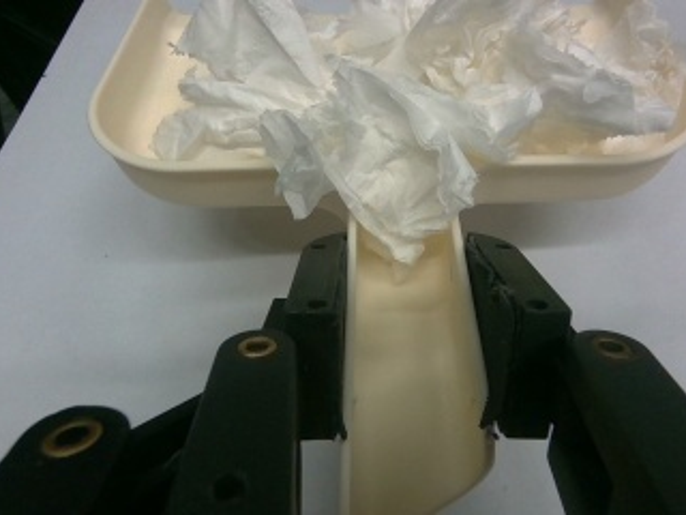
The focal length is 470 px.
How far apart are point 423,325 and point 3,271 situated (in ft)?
0.57

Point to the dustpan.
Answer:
[230,162]

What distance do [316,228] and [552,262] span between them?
0.09 meters

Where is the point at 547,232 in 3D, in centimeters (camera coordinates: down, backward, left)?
(-0.9, -17.5, -7.9)

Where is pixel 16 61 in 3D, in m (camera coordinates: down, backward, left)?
(-0.485, -1.168, 0.807)

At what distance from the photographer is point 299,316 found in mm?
74

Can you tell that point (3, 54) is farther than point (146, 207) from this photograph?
Yes

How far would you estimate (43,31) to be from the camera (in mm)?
1172

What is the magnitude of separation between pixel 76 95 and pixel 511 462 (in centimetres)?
27.5

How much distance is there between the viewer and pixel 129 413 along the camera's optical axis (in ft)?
0.48

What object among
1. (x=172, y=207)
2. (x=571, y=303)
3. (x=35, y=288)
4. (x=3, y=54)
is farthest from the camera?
(x=3, y=54)

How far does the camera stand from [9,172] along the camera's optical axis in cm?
22.2

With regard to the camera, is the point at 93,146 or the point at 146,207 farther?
the point at 93,146

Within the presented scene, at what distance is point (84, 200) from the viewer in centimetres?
20.6

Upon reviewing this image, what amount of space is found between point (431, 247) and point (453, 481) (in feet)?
0.15

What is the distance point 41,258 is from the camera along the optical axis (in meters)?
0.19

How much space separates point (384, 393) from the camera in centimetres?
8.9

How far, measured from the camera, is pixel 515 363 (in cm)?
7.1
